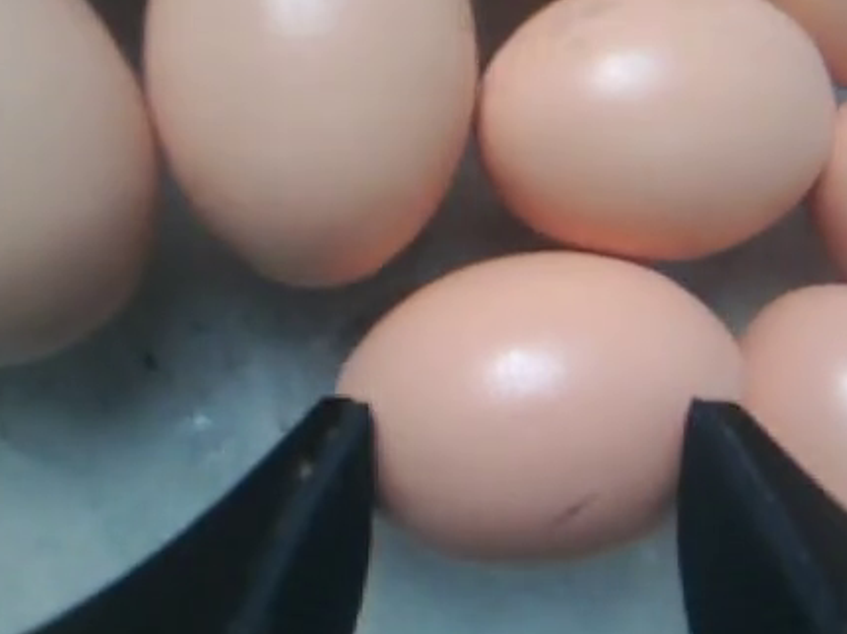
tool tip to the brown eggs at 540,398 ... 1.3 centimeters
